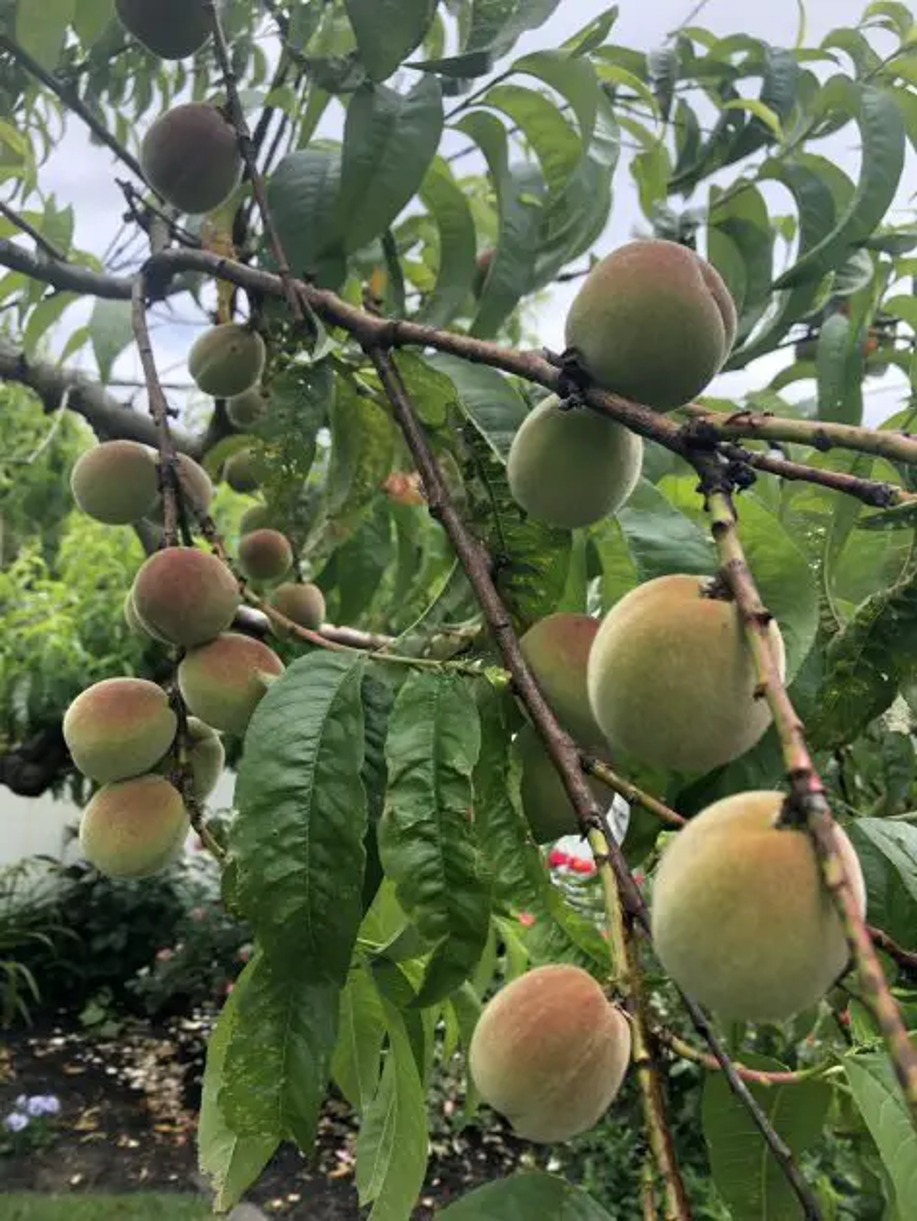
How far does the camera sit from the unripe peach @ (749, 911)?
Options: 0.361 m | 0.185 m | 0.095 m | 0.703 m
0.361 m
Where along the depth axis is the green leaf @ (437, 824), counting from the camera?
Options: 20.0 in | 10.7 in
20.0 in
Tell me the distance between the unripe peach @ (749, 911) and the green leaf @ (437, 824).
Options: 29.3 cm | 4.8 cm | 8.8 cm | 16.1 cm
16.1 cm
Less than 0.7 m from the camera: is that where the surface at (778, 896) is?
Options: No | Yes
Yes
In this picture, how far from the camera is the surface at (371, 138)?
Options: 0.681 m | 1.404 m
0.681 m
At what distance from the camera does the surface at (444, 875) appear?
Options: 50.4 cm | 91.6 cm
50.4 cm
